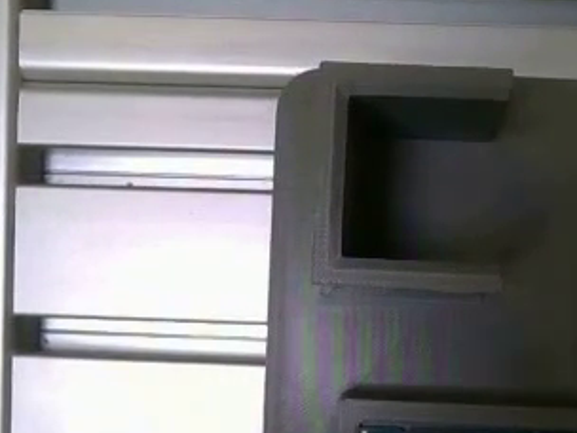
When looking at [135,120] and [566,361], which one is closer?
[566,361]

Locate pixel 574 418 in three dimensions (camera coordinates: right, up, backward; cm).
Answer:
(5.9, -4.1, -14.5)

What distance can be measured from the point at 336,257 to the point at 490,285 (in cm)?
2.7

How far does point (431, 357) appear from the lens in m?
0.16

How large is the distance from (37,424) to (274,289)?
6.6 centimetres

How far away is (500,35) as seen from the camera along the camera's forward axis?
0.17m

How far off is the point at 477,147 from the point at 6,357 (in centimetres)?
12.0

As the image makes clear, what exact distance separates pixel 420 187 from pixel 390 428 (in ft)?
0.17

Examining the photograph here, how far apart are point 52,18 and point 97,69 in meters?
0.02

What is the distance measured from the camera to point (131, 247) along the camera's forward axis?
0.18 meters

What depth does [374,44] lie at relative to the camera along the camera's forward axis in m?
0.17

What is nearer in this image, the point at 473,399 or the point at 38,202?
the point at 473,399

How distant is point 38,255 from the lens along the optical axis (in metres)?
0.18

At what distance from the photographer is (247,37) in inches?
7.11

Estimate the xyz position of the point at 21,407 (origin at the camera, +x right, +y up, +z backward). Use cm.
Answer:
(-6.2, -4.5, -18.3)

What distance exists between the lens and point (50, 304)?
0.603 feet

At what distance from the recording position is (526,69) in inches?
6.62

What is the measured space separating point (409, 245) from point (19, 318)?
9.4cm

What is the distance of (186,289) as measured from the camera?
0.587 ft

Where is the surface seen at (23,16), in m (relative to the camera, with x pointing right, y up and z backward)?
(-0.060, 0.045, -0.190)

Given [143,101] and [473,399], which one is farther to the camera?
[143,101]
